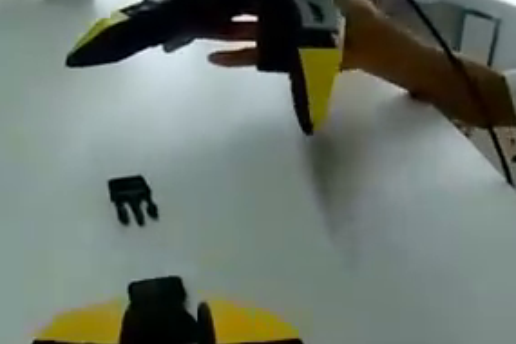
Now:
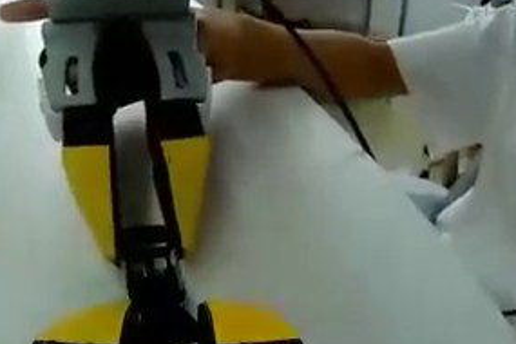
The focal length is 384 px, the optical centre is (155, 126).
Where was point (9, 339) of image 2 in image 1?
hidden
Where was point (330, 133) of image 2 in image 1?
[466, 153]
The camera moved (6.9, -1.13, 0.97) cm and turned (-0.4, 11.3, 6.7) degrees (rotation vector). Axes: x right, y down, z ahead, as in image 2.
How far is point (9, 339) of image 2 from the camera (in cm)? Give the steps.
Same point in image 1: hidden, so can't triangulate
Depth by eye ≈ 12.4 cm
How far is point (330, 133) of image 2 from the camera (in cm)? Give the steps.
Same point in image 1: (466, 153)
Lens distortion: too large to triangulate
Depth by eye ≈ 26.8 cm
